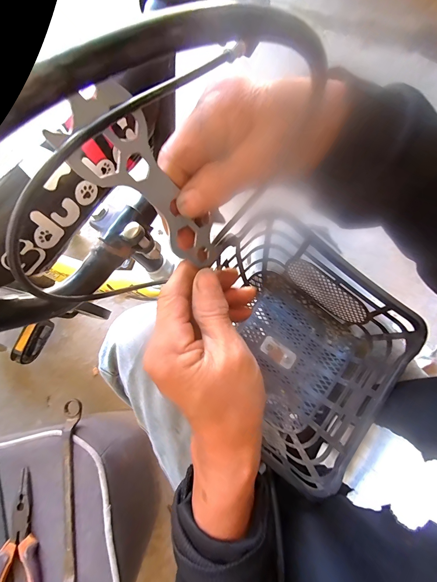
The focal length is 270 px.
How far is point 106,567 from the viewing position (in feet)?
1.21

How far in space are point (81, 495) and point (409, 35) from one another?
2.21 meters

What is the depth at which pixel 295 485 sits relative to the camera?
21.9cm

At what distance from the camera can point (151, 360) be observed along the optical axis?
0.16 meters

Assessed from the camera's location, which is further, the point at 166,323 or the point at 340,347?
the point at 340,347

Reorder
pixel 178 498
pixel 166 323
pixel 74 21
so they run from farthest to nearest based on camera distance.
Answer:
pixel 74 21 > pixel 178 498 > pixel 166 323

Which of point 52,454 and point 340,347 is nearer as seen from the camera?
point 340,347

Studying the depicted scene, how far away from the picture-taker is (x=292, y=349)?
361mm

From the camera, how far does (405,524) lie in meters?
0.17

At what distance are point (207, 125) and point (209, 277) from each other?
85 millimetres

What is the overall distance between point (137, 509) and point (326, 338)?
1.373 ft

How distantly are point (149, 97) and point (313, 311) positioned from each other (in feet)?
1.02

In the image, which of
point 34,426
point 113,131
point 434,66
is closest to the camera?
point 113,131

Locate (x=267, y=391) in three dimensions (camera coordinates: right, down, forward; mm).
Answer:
(65, 133, 353)

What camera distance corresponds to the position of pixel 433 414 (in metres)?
0.22

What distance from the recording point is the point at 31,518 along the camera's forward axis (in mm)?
381

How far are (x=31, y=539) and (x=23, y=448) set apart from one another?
11.6 centimetres

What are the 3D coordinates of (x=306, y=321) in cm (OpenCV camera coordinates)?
(12.1, 4.2, 36.8)

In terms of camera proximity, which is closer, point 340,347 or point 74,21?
point 340,347

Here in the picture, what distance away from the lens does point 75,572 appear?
360mm

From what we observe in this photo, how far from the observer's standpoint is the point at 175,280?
0.17 meters

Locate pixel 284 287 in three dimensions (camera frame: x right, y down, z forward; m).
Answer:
(0.091, -0.004, 0.372)

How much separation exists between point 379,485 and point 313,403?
0.12 m
